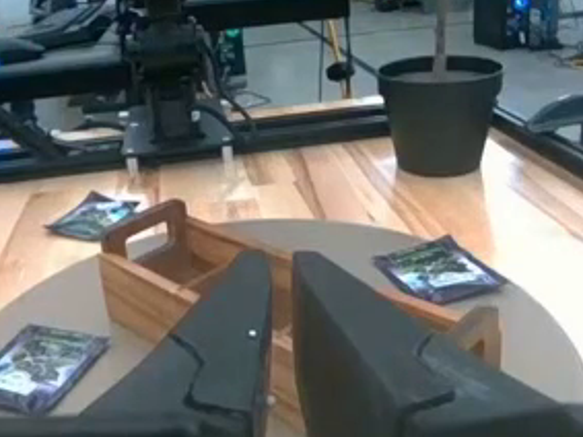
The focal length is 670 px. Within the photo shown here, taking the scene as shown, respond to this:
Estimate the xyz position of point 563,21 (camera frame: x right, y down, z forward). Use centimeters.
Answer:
(192.3, -140.8, 486.3)

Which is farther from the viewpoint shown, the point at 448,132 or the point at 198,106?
the point at 198,106

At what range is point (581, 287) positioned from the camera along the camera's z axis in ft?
1.542

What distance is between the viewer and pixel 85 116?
3.333ft

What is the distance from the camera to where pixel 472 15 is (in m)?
5.233

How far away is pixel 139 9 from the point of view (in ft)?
2.197

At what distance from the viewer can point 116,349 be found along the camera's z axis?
0.424m

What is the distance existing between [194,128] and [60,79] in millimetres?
393

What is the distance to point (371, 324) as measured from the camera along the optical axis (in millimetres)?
80

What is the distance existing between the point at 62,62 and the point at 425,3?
452.6 centimetres

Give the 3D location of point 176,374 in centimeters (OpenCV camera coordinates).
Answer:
(-1.1, 1.5, 6.6)

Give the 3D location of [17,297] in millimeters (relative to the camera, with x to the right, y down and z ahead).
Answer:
(-208, 60, 493)

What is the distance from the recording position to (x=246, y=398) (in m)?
0.063

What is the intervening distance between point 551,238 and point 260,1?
70.9 centimetres

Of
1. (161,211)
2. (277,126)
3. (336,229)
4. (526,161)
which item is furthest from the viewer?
(277,126)

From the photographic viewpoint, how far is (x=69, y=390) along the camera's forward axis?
38.5 cm

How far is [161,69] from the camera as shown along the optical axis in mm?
706

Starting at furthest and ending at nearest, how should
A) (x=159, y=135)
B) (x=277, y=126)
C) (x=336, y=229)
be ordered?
(x=277, y=126)
(x=159, y=135)
(x=336, y=229)

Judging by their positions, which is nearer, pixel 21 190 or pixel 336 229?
pixel 336 229

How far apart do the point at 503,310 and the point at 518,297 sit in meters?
0.019

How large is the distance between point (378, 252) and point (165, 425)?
1.632 feet

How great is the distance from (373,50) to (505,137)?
356.8cm

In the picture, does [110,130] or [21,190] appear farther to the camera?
[110,130]
